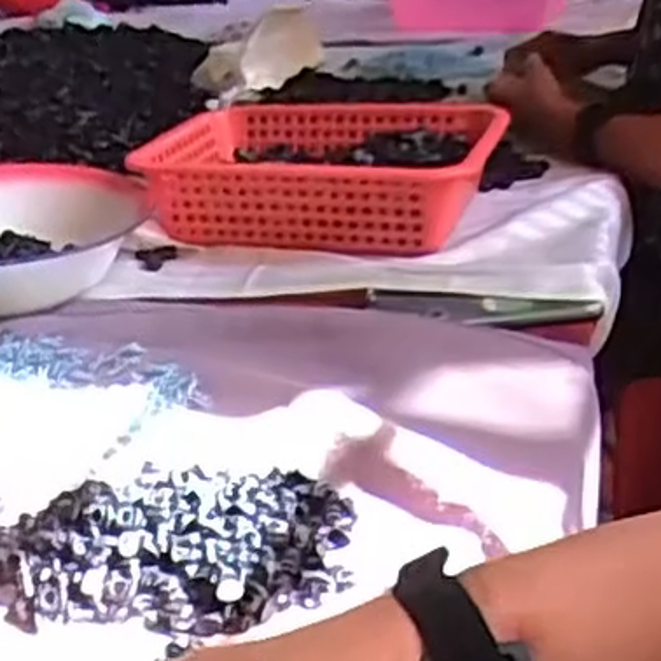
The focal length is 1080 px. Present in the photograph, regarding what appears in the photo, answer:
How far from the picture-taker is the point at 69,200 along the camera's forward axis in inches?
38.53

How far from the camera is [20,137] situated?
1258 millimetres

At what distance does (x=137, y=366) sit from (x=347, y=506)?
0.792 ft

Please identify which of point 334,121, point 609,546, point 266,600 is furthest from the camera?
point 334,121

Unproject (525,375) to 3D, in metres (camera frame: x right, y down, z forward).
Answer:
(0.125, 0.029, 0.702)

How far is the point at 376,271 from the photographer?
85.1cm

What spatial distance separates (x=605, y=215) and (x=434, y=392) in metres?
0.414

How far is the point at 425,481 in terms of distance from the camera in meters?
0.564

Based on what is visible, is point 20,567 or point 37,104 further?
point 37,104

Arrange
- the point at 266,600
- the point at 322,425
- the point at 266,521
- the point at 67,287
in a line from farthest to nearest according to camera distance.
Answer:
the point at 67,287, the point at 322,425, the point at 266,521, the point at 266,600

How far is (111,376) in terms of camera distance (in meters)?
0.734

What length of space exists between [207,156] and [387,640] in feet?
2.811

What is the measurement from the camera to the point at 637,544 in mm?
373

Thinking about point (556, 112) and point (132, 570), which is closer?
point (132, 570)

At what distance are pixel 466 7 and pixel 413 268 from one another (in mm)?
1714

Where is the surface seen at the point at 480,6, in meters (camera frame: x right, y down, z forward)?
(0.337, -0.734, 2.462)

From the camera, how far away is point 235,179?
928 mm

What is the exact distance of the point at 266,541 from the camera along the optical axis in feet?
1.725

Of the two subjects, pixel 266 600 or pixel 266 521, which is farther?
pixel 266 521

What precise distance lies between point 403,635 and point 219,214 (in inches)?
25.68

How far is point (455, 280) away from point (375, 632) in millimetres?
514

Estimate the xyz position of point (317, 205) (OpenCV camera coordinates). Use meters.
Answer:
(-0.011, -0.107, 0.926)

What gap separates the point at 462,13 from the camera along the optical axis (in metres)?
2.425
